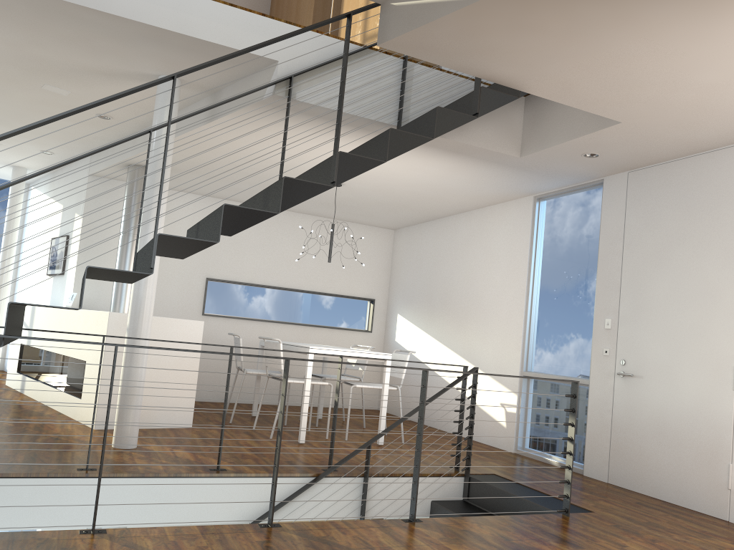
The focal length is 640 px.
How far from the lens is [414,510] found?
9.66 feet

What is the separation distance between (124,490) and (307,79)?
2541mm

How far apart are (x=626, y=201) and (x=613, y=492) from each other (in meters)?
2.00

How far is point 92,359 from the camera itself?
473 cm

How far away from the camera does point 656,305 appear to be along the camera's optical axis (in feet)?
13.7

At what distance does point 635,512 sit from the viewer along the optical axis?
11.7 feet

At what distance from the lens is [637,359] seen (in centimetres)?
427

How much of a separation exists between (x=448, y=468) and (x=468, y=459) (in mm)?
229

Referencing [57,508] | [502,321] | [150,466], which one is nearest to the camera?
[57,508]

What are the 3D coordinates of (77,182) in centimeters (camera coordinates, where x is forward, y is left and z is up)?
(664, 303, 114)

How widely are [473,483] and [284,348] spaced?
2.00 m

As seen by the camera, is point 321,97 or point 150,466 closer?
point 150,466

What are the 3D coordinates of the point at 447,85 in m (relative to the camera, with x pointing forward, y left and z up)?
(4.24, -0.54, 1.38)

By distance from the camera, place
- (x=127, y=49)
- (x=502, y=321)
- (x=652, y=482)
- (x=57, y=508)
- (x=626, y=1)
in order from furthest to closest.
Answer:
(x=502, y=321) → (x=652, y=482) → (x=127, y=49) → (x=57, y=508) → (x=626, y=1)

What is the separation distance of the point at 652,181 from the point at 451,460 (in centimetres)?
241

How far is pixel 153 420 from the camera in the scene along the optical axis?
4.80 meters

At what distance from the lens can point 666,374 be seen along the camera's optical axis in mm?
4050

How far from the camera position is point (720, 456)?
144 inches

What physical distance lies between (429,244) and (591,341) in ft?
8.59

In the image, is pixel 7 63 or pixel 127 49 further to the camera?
pixel 7 63

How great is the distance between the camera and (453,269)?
6.49 meters

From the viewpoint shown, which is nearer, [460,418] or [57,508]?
[57,508]

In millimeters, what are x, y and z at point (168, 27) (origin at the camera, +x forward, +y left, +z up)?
(3486, 1091, 1450)
